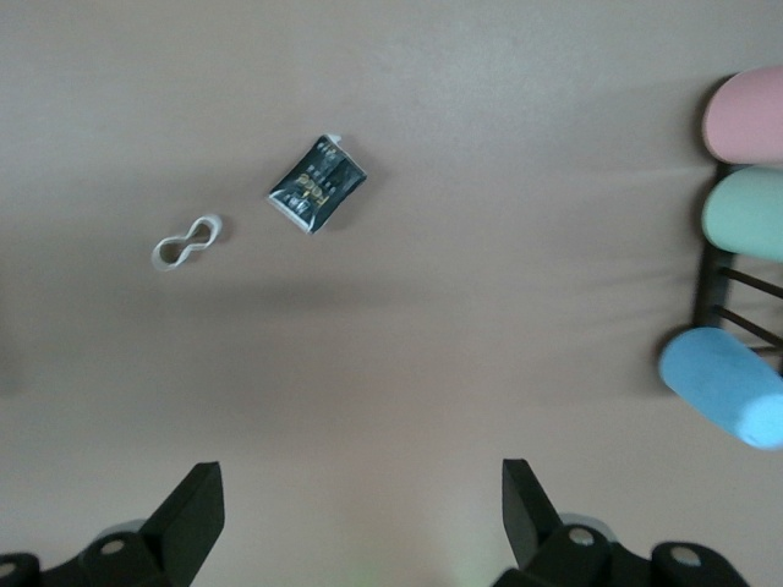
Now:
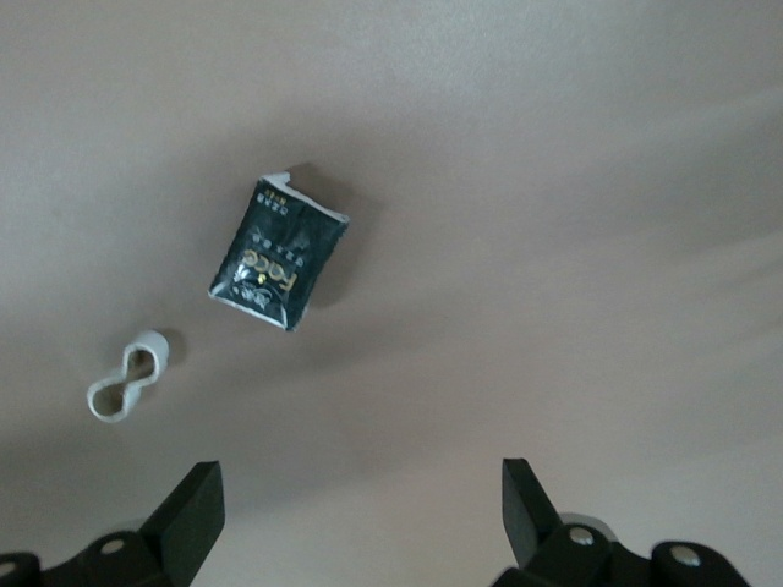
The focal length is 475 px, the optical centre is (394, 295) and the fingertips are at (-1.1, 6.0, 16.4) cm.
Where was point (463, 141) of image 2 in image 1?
[447, 150]
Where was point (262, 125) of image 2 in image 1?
[333, 104]
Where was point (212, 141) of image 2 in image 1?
[300, 104]
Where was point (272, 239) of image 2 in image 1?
[320, 171]
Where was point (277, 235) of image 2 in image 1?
[324, 170]
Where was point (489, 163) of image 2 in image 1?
[460, 168]
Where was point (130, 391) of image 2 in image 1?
[185, 251]
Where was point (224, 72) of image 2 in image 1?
[319, 67]
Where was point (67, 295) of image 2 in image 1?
[169, 174]
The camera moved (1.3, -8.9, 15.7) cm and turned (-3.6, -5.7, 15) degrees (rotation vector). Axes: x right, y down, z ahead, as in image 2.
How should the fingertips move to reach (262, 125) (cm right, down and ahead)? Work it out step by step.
In image 1: (333, 104)
Lens distortion: small
Without the rotation = (333, 104) rotated by (3.6, 5.7, -15) degrees = (327, 88)
Disparity in x = 327 - 262 = 65 px
Pixels from centre = 327 - 394 = -67 px
Depth = (focal length * move right - pixels from centre * move ahead) / disparity = (475 * 1.3 - (-67) * 15.7) / 65 = (617.5 - (-1051.9)) / 65 = 1669.4 / 65 = 25.7 cm
Right of the camera = (x - centre x) * depth / focal length = (262 - 394) * 25.7 / 475 = -7.1 cm
Down from the camera = (y - centre y) * depth / focal length = (125 - 295) * 25.7 / 475 = -9.2 cm
Offset = (right, down, depth) - fingertips = (-7.1, -9.2, 25.7) - (-1.1, 6.0, 16.4) = (-6.0, -15.2, 9.3) cm
Is that point where the fingertips would close? no
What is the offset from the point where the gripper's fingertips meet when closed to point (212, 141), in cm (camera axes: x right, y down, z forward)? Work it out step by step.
In image 1: (300, 104)
Lens distortion: small
Without the rotation = (300, 104) rotated by (3.6, 5.7, -15) degrees = (296, 98)
Disparity in x = 296 - 212 = 84 px
Pixels from centre = 296 - 394 = -98 px
Depth = (focal length * move right - pixels from centre * move ahead) / disparity = (475 * 1.3 - (-98) * 15.7) / 84 = (617.5 - (-1538.6)) / 84 = 2156.1 / 84 = 25.7 cm
Right of the camera = (x - centre x) * depth / focal length = (212 - 394) * 25.7 / 475 = -9.8 cm
Down from the camera = (y - centre y) * depth / focal length = (141 - 295) * 25.7 / 475 = -8.3 cm
Offset = (right, down, depth) - fingertips = (-9.8, -8.3, 25.7) - (-1.1, 6.0, 16.4) = (-8.7, -14.3, 9.3) cm
Is that point where the fingertips would close? no
